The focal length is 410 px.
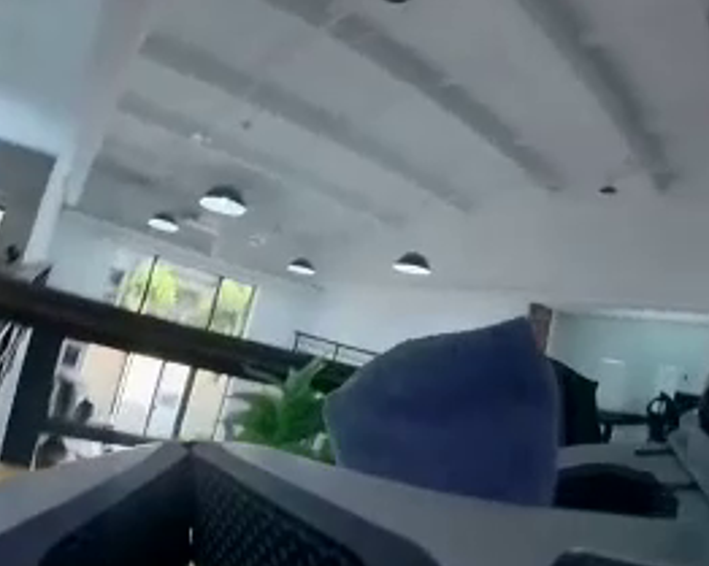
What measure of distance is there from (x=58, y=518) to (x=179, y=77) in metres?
4.939

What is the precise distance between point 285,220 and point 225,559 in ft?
21.235

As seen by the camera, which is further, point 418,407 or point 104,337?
point 104,337

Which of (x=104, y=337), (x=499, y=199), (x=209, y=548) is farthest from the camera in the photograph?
(x=499, y=199)

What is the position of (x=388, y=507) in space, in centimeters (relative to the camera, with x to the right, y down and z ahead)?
(0.9, 4.3, 7.8)

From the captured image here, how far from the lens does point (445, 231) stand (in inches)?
280.50

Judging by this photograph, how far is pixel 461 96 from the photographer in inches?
163.22

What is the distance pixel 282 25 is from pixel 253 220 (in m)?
3.366

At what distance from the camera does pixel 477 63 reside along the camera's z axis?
3.617m

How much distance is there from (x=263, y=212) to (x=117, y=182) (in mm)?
2364

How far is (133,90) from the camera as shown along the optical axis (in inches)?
167.12

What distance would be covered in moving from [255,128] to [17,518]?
214.57 inches

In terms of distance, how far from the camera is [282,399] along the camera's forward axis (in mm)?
502

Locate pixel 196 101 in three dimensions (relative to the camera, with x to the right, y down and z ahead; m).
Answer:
(-1.811, -2.250, 4.457)

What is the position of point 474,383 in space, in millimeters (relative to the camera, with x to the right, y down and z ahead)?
(39, 32, 139)

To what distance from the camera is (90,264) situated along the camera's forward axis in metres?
5.015

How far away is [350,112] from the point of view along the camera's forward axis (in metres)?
4.589

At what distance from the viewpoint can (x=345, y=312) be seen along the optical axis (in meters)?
6.521

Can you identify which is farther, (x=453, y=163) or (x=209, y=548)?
(x=453, y=163)

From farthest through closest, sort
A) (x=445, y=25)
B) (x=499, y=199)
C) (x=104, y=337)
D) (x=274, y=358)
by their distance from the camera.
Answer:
(x=499, y=199) > (x=445, y=25) > (x=274, y=358) > (x=104, y=337)

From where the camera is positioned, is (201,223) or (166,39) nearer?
(166,39)

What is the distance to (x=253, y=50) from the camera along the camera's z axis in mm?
3647

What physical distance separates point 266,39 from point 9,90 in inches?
152.46
